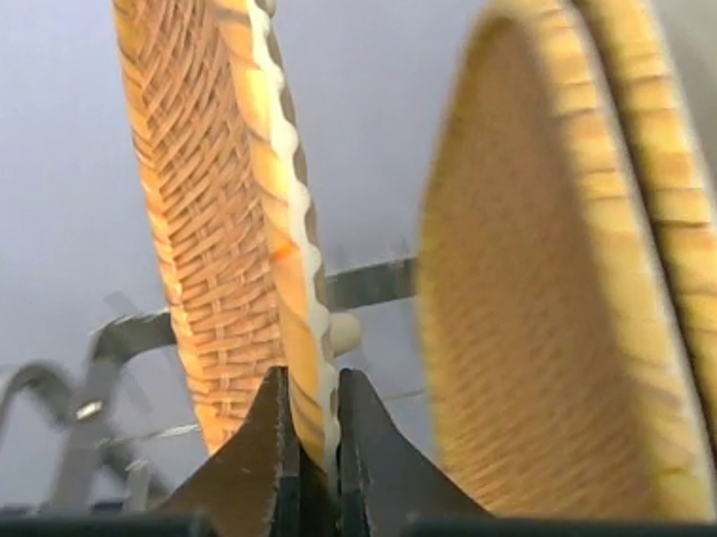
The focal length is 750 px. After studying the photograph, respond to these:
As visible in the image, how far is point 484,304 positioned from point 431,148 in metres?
0.17

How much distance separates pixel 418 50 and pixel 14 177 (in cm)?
25.9

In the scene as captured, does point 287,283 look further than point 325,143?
No

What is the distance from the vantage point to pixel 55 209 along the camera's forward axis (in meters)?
0.47

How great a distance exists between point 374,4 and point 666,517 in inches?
11.47

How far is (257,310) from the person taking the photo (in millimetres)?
177

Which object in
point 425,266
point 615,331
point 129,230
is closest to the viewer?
point 615,331

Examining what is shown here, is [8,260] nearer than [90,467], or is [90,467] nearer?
[90,467]

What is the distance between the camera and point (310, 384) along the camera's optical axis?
0.335 ft

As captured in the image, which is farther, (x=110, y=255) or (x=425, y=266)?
(x=110, y=255)

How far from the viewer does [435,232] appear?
31.8 cm

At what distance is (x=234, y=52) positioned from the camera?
101 millimetres

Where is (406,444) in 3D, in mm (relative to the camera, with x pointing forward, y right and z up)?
(101, 7, -24)

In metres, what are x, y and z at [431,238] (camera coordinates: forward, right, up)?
(0.323, 0.031, 0.013)

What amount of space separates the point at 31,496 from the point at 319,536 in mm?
777

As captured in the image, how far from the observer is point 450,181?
0.29 meters

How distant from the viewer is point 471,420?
0.29m

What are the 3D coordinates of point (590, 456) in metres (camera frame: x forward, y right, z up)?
(0.176, 0.055, -0.045)

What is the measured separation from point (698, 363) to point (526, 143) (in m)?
0.09

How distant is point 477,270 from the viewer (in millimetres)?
272

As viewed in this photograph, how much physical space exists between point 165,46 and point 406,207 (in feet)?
0.86

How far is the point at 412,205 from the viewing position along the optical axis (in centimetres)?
45.0

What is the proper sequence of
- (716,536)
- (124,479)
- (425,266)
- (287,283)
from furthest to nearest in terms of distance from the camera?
(124,479), (425,266), (287,283), (716,536)
